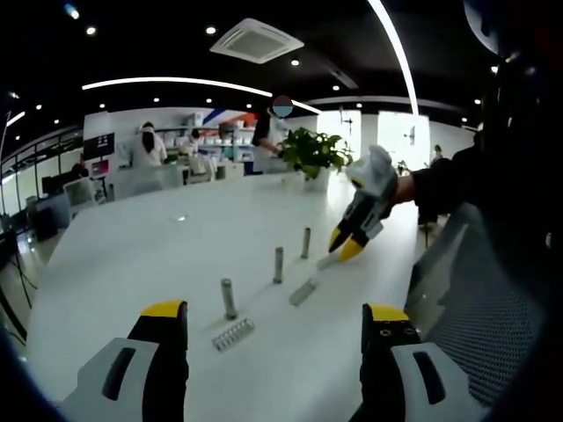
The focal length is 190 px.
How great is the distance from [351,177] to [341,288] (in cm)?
17.8

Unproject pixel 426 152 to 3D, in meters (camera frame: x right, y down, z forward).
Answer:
(3.223, -1.432, 2.982)

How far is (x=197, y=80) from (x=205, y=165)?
205.4cm

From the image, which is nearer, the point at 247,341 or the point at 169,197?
the point at 247,341

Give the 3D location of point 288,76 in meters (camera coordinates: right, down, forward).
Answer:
(0.207, -3.107, 3.269)

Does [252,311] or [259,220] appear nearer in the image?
[252,311]

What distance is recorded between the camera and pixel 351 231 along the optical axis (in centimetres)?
32.7

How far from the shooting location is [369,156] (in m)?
0.257

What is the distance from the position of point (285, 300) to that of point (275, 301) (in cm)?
1.3

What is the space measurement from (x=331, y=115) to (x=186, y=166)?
4013mm

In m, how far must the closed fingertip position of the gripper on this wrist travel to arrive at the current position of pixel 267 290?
0.150

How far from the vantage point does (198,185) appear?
1114 mm

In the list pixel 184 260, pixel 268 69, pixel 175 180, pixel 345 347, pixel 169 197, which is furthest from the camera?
pixel 268 69

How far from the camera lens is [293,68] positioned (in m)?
2.898

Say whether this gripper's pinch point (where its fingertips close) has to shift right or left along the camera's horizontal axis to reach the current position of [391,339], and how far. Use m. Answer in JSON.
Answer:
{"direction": "right", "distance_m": 0.049}

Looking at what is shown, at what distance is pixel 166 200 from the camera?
2.457 feet

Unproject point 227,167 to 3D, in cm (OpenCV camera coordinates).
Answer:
(-94.8, -91.1, 322.2)

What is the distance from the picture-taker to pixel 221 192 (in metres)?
0.899

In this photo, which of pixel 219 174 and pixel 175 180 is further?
pixel 219 174

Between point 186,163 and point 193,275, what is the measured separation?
2899mm

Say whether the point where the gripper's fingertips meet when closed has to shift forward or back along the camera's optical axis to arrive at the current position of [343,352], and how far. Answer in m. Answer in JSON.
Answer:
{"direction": "forward", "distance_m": 0.037}

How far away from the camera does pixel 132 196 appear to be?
87.1 centimetres

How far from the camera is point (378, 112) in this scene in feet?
11.626

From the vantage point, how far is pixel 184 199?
0.758 metres

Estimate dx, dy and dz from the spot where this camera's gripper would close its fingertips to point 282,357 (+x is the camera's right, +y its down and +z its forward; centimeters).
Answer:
(0.0, 8.5, 3.7)

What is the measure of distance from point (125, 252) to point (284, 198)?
62.6cm

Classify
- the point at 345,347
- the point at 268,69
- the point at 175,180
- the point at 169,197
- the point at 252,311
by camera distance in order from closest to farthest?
the point at 345,347
the point at 252,311
the point at 169,197
the point at 175,180
the point at 268,69
